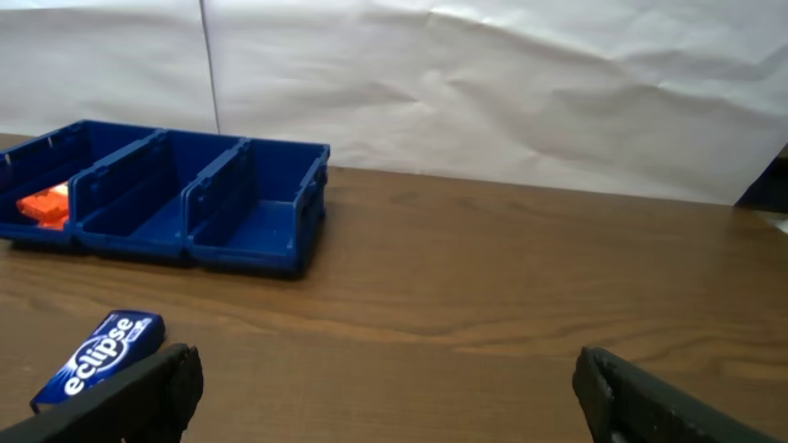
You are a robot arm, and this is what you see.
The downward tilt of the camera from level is 30 degrees.
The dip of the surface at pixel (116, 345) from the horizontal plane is 3 degrees.
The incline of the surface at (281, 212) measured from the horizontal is 2 degrees.
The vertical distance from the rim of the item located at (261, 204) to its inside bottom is 79 mm.
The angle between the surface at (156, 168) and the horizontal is 88 degrees.
